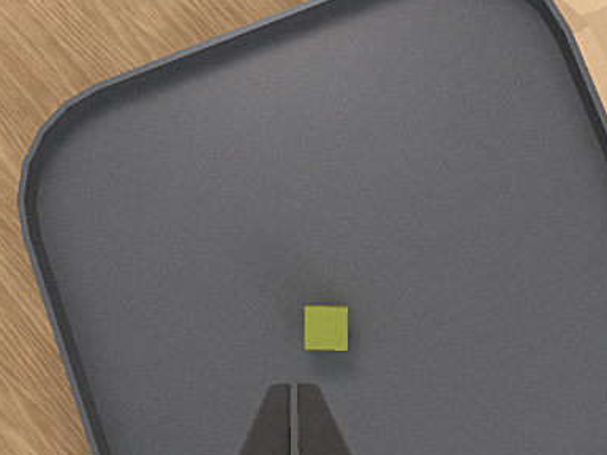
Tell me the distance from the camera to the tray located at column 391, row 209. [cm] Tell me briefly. Somewhere near 38.8 cm.
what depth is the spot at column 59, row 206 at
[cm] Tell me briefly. Around 40.4 cm.
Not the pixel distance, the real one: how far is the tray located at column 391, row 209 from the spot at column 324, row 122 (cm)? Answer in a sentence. My estimate is 5.8 cm.
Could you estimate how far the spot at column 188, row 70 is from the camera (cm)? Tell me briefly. About 40.3 cm from the camera.
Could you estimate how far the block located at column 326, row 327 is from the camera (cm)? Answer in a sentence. Its depth is about 36.5 cm.
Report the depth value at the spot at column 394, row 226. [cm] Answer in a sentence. The camera is 38.7 cm from the spot at column 394, row 226.
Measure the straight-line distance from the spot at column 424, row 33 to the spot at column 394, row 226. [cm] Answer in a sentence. My estimate is 10.4 cm.
